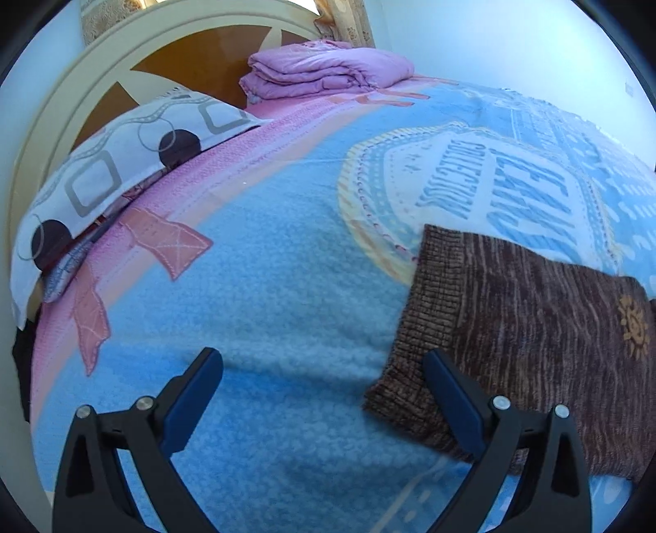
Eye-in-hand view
1. Need depth of the brown knit sweater at 533,328 from the camera. Answer in cm. No need to be exact.
~10 cm
2. Please identify which of the spot at 301,142 and the blue blanket at 267,295 is nearest the camera.
the blue blanket at 267,295
3. Point to the folded pink quilt, then give the depth in cm.
324,70, 53 cm
